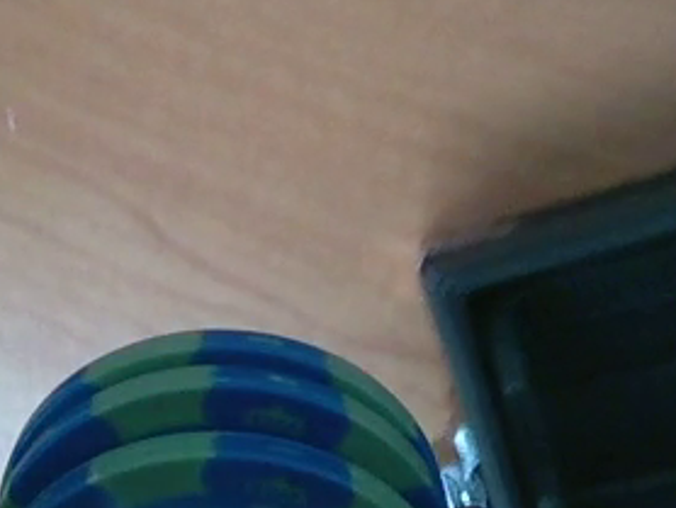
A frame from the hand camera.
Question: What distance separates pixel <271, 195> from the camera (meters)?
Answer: 0.20 meters

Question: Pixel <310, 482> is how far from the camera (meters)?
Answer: 0.07 meters

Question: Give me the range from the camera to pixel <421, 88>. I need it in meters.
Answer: 0.20 meters

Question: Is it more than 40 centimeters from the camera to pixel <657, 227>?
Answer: no

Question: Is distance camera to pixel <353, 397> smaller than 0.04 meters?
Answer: no

